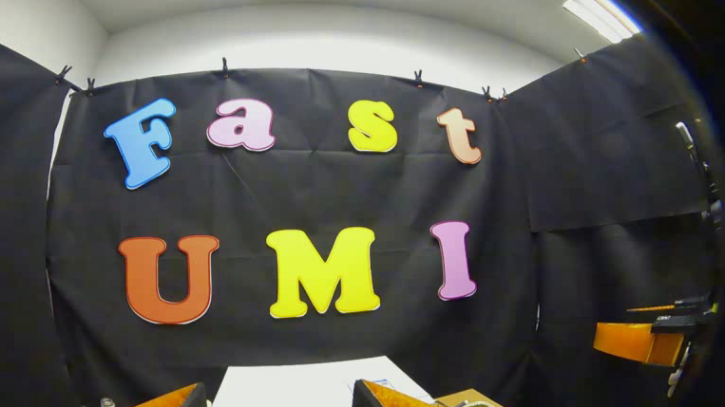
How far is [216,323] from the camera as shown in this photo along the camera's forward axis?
0.686 meters

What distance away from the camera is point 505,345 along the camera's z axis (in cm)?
94.5

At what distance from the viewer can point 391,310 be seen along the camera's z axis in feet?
2.841

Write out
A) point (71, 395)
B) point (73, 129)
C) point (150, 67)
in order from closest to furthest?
point (71, 395)
point (73, 129)
point (150, 67)

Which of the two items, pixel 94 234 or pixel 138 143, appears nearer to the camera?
pixel 94 234

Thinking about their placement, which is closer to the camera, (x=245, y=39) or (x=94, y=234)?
(x=94, y=234)

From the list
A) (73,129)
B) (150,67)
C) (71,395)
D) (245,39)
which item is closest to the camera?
(71,395)

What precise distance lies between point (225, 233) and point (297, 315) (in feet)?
1.094

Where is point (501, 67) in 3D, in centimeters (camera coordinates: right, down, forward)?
(86.5, -92.4, 149.0)

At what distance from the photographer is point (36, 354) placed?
332 mm

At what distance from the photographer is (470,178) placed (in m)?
1.096

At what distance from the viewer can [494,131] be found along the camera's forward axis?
119.3cm

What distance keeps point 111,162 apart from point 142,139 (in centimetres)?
12.7

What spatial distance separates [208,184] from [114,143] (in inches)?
14.64

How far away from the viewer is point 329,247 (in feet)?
2.841

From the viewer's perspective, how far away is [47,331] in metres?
0.403

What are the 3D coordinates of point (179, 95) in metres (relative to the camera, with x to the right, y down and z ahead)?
(-0.586, -0.458, 0.849)

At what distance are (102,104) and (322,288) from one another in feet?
3.420

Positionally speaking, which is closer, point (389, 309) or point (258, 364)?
point (258, 364)

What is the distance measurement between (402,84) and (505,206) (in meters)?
0.662

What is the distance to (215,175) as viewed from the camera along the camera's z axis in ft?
2.675

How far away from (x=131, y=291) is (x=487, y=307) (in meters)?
1.149

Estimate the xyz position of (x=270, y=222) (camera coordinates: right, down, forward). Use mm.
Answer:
(-261, 59, 833)
